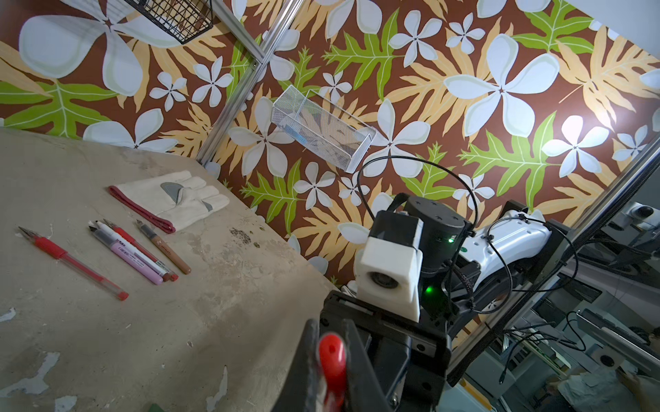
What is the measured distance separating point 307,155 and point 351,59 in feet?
0.998

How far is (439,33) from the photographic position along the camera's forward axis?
656 mm

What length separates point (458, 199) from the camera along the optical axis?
2.198 ft

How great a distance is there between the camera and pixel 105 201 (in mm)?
384

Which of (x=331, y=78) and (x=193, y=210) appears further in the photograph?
(x=331, y=78)

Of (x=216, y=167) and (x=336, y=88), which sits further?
(x=216, y=167)

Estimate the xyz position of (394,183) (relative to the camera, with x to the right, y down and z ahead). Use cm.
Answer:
(20.0, -5.7, 70.5)

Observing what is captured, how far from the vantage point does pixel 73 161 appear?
1.332ft

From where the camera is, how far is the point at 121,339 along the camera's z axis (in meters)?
0.250

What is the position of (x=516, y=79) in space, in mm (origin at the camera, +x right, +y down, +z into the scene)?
(506, -314, 621)

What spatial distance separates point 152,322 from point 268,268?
0.868 ft

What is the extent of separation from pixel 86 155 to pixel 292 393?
0.611m

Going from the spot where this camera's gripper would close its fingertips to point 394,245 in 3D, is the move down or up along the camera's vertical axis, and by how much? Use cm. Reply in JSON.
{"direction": "up", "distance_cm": 2.7}

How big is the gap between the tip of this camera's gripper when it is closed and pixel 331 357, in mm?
27

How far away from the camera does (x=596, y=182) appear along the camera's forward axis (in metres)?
0.599

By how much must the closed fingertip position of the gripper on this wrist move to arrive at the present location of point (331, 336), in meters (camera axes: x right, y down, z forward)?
(0.002, -0.011, -0.019)

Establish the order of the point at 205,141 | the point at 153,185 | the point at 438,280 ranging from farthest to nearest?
1. the point at 205,141
2. the point at 153,185
3. the point at 438,280

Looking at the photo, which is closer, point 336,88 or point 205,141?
point 336,88

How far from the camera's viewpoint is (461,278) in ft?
0.890

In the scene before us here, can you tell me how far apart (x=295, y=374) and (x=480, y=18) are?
2.885 ft

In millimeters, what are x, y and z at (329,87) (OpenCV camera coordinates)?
(2, -345, 733)

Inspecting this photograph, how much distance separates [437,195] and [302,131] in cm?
43.0

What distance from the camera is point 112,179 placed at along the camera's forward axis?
43.4cm

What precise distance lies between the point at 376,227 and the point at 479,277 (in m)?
0.230

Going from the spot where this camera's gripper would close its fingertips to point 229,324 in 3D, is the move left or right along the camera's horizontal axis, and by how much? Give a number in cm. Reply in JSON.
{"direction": "left", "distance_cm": 15.0}

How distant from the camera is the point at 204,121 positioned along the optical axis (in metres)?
0.753

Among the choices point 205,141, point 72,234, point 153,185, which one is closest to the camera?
point 72,234
